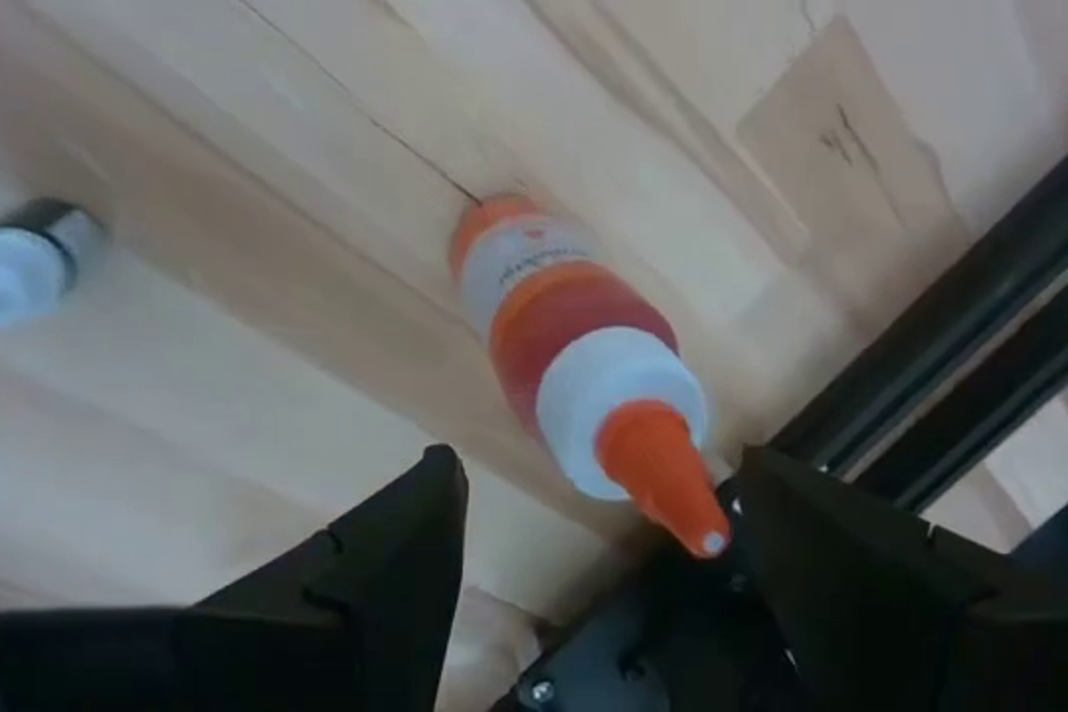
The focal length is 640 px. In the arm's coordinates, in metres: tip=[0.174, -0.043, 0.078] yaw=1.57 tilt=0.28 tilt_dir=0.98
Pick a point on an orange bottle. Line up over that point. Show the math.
Orange bottle: pixel (582, 366)
Where the gripper would land: (606, 468)
Gap right in the picture ≈ -0.003 m
Gap up in the picture ≈ 0.017 m
Picture right, in the arm's axes = (cos(yaw), sin(yaw)) = (cos(1.57), sin(1.57)) = (0.001, 1.000)
Picture up, in the arm's axes = (-sin(yaw), cos(yaw)) = (-1.000, 0.001)
Move = gap right × picture right + gap up × picture up = -0.003 × (0.001, 1.000) + 0.017 × (-1.000, 0.001) = (-0.017, -0.003) m
Target = tip + move = (0.174, -0.043) + (-0.017, -0.003) = (0.157, -0.046) m
Length of the move = √((-0.017)² + (-0.003)²) = 0.017 m
Lined up already (within 0.02 m)? 0.017 < 0.02, so yes
